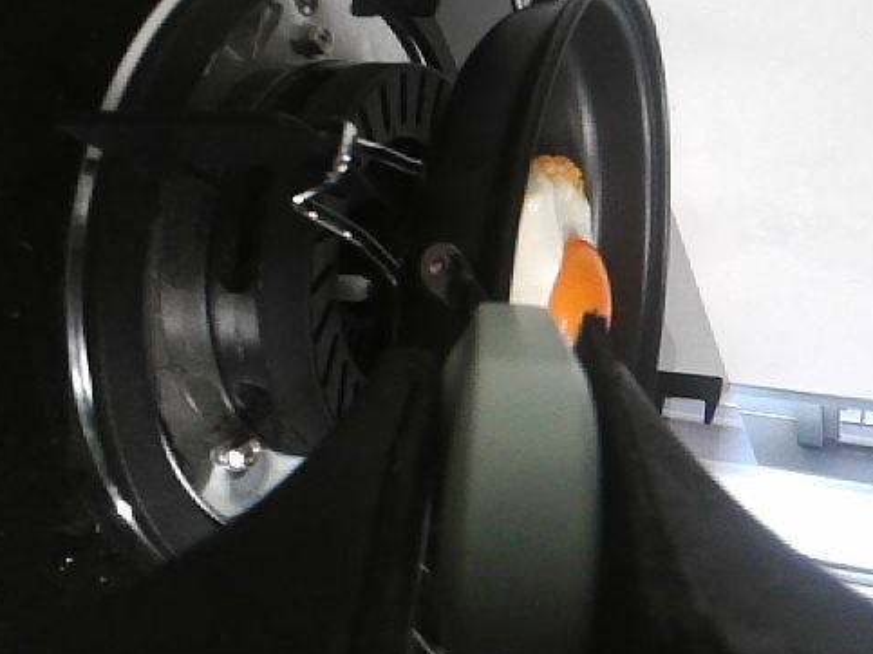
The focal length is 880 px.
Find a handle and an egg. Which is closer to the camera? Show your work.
Handle: at (506, 494), depth ≈ 9.1 cm
Egg: at (553, 215), depth ≈ 24.2 cm
Comparison: 9.1 < 24.2
Closer to the camera: handle
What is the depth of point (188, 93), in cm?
19.5
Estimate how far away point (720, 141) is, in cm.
65.9
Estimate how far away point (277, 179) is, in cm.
20.2
